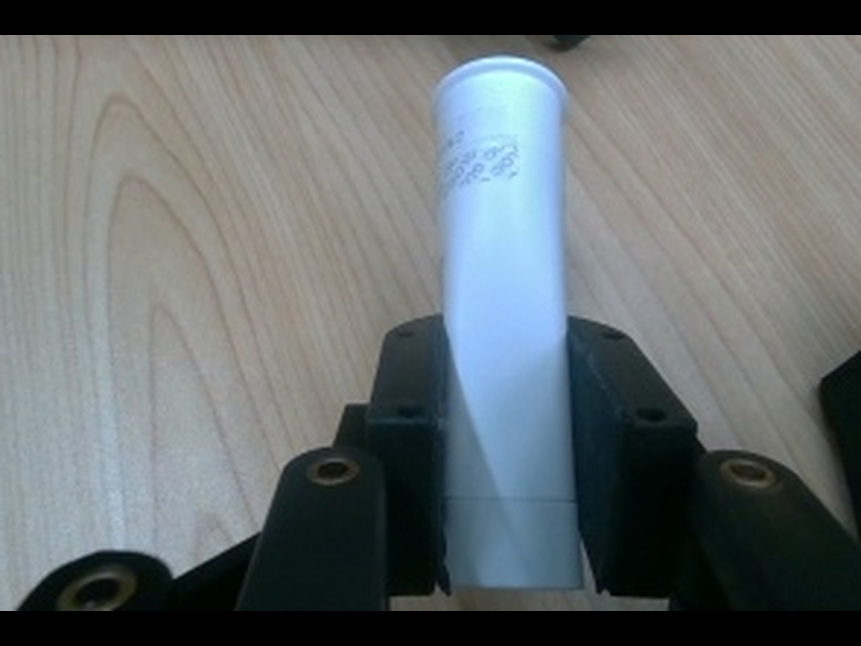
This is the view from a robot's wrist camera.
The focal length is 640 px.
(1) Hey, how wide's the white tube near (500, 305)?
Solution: approx. 2.0 cm
